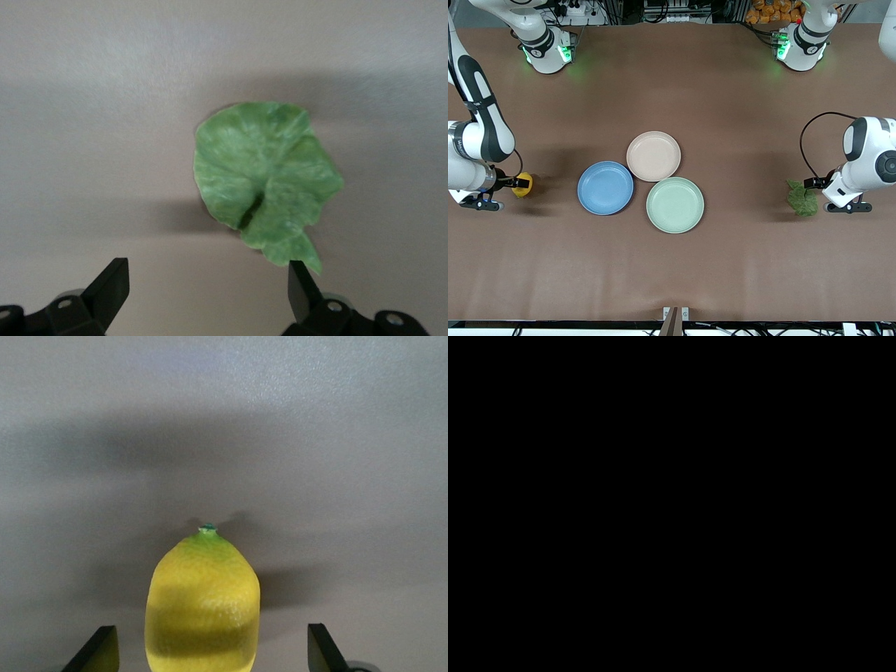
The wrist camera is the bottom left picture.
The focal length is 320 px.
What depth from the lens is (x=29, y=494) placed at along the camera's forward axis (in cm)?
18.3

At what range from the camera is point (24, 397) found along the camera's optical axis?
168mm

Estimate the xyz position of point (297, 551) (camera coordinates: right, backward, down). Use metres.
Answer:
(0.043, -0.188, 0.028)

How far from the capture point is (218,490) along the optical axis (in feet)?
0.589

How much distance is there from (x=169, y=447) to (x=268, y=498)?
61 millimetres

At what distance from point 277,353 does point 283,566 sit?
0.117 meters

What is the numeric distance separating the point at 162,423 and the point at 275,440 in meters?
0.059

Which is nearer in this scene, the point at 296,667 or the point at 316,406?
the point at 316,406

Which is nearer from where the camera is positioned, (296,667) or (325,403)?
(325,403)

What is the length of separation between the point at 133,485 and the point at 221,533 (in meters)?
0.056

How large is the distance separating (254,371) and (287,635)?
16.0 centimetres

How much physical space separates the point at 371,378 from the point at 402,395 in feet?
0.062

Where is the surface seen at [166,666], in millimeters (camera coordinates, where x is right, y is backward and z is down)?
(-27, -151, 77)

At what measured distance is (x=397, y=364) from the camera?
15.8 centimetres

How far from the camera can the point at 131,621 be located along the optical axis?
20.5 centimetres

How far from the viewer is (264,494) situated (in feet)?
0.588

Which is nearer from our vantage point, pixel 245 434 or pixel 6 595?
pixel 245 434

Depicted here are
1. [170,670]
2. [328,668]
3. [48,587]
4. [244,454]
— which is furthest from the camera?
[48,587]

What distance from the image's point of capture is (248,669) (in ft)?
0.517

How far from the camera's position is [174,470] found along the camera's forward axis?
177 millimetres

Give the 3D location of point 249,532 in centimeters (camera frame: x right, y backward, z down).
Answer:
(1.5, -18.6, 1.6)

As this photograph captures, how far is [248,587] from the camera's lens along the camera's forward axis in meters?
0.157

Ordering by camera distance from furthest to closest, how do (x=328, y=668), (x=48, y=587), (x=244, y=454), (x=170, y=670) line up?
1. (x=48, y=587)
2. (x=244, y=454)
3. (x=170, y=670)
4. (x=328, y=668)
